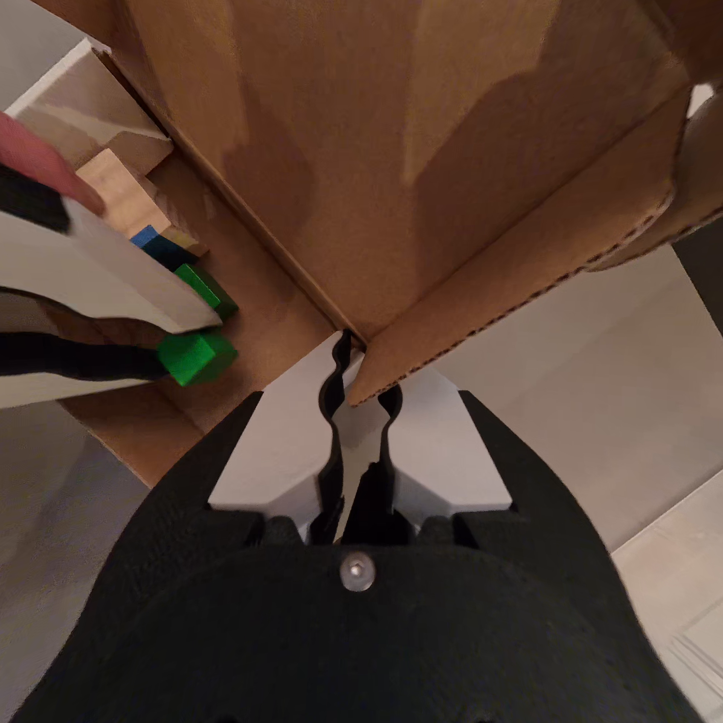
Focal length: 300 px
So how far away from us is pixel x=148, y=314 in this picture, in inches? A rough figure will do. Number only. 4
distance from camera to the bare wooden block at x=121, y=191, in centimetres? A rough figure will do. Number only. 13
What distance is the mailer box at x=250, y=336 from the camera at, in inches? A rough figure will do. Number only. 7
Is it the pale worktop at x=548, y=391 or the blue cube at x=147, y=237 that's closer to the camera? blue cube
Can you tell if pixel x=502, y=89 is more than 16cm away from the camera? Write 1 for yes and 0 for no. 0
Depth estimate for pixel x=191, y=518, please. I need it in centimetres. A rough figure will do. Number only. 6
